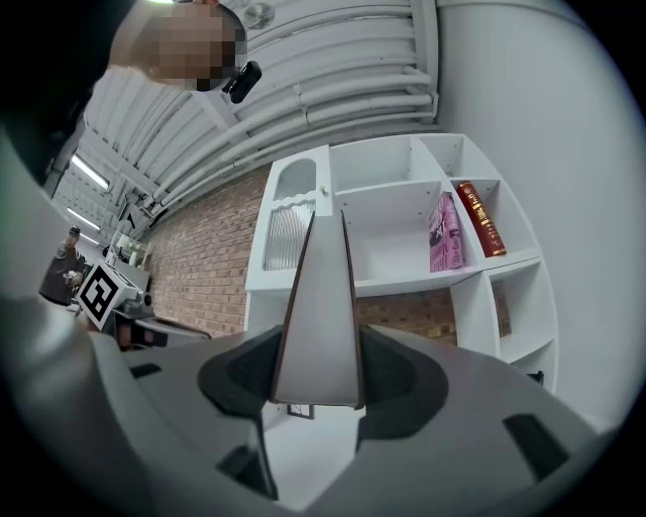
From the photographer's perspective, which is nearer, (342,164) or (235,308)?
(342,164)

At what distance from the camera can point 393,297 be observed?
0.607 m

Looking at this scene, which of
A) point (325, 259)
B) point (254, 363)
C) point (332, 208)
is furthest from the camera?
point (332, 208)

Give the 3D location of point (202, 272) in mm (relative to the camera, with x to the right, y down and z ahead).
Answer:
(-953, 150, 1028)

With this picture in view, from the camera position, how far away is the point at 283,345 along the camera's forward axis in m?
0.083

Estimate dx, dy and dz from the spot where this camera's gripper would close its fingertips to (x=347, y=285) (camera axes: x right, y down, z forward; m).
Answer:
(0.025, -0.030, 0.000)

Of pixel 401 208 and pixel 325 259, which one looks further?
pixel 401 208

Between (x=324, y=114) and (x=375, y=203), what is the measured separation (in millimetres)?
931

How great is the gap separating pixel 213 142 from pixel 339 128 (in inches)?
44.10

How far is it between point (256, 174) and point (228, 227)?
60.1cm

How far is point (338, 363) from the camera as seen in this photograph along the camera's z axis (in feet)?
0.258

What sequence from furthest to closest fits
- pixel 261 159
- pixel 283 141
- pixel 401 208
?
pixel 261 159
pixel 283 141
pixel 401 208

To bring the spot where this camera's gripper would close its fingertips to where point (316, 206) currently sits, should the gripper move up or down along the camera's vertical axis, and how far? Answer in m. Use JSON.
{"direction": "up", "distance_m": 0.209}

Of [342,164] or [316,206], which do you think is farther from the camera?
[342,164]

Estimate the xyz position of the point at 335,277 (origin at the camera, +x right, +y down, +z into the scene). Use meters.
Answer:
(0.010, 0.017, 0.110)

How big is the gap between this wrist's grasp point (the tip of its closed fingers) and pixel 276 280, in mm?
357

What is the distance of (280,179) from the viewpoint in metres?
0.630

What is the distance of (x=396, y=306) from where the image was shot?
0.590 meters

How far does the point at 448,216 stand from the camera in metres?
0.353

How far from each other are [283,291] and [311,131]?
1.285 meters

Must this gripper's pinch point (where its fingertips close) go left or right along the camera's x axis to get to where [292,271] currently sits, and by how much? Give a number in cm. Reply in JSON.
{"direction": "left", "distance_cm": 8.0}

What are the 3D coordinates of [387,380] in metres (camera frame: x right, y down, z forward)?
(0.033, 0.065, 0.061)

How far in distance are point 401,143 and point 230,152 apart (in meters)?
1.417

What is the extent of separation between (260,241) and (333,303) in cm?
47.2

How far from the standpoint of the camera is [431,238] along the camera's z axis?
47.4 centimetres

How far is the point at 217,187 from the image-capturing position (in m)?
1.509

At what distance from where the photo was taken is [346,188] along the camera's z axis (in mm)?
828
